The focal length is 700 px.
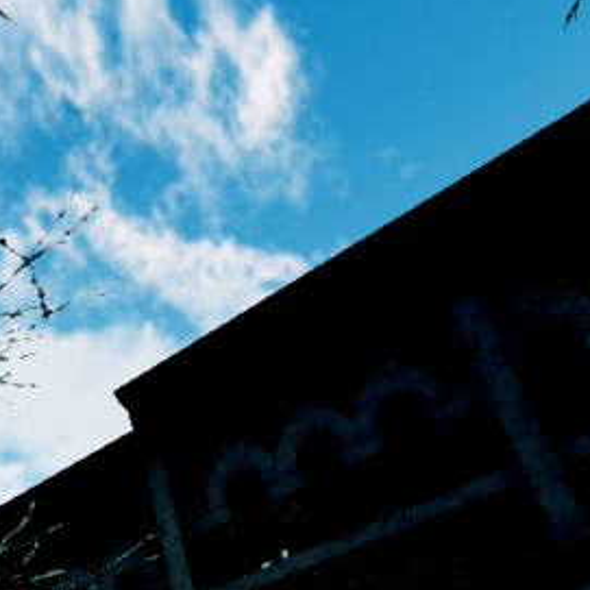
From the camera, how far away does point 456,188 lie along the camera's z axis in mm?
7057

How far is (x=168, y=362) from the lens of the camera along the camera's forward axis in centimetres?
811

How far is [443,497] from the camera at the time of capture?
250 inches

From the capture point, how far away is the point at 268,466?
742 cm

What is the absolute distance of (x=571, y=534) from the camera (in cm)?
565

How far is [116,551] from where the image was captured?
28.5 feet

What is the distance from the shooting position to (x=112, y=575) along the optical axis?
28.2 feet

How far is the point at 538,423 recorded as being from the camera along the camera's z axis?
6118 mm

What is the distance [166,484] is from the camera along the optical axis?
7835 mm

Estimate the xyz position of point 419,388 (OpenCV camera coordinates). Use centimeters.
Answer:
(122, 98, 692)
